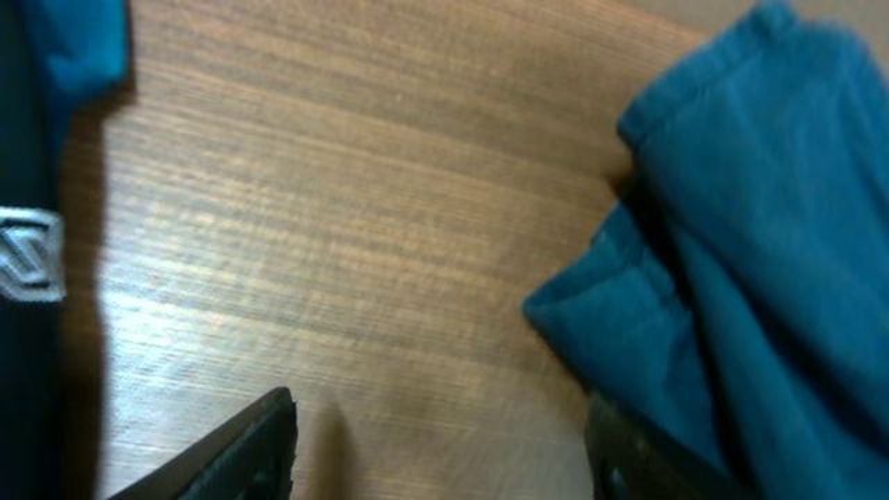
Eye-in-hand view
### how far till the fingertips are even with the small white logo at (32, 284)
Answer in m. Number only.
0.015

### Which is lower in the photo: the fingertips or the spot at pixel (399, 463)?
the spot at pixel (399, 463)

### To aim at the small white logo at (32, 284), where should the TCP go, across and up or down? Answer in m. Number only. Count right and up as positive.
-0.091, 0.022

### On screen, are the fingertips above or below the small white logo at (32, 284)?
below

